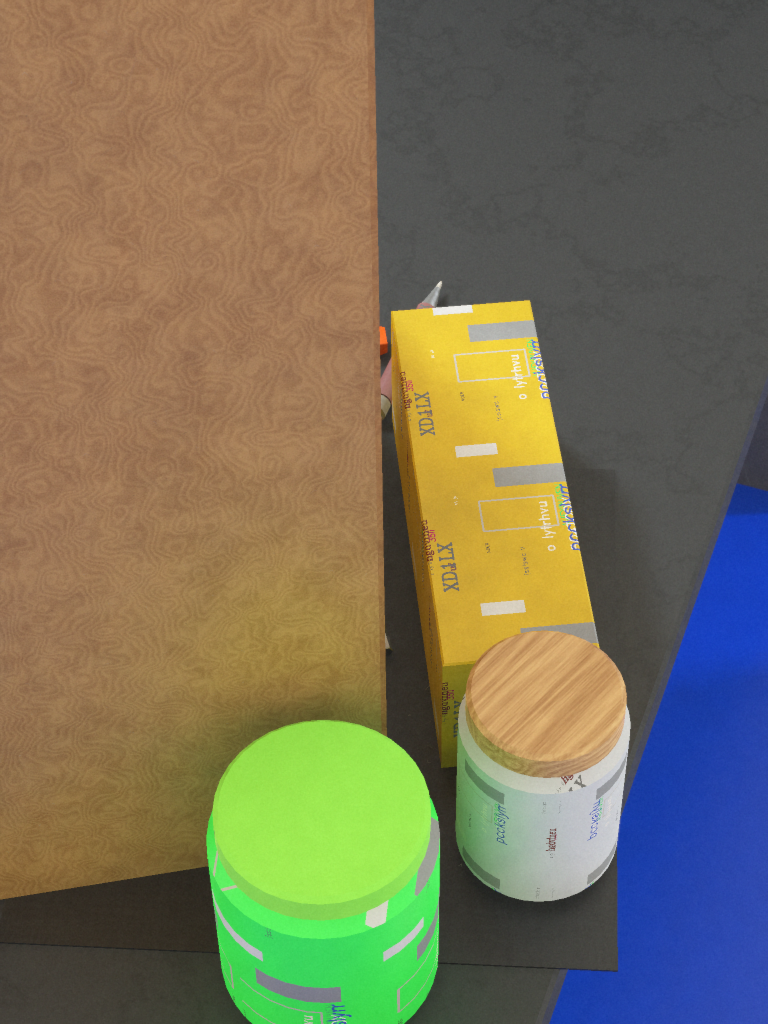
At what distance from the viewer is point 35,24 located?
63.8 cm

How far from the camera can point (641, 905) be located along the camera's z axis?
1.812 m

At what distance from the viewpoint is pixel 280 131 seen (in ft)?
2.236

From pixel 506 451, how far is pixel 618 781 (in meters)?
0.171

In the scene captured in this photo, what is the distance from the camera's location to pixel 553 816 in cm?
90.4

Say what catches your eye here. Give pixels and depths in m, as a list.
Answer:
- jar [541, 765]: 0.882 m

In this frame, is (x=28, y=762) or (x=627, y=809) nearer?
(x=28, y=762)

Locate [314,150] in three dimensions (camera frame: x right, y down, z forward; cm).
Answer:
(-2.0, -10.6, 68.9)

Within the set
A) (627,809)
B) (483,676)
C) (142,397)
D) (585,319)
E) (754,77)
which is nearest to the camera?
(142,397)

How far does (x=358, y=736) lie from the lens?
877 mm

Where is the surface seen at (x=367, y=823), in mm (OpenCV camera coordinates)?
(-6, 112, 852)

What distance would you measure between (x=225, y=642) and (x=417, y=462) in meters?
0.184

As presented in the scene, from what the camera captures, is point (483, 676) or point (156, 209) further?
point (483, 676)

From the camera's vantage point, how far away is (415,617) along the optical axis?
41.45 inches

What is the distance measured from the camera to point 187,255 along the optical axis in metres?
0.712

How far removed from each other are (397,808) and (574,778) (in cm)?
7.7

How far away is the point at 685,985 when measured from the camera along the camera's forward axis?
1.767 m

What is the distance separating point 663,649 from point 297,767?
0.770ft
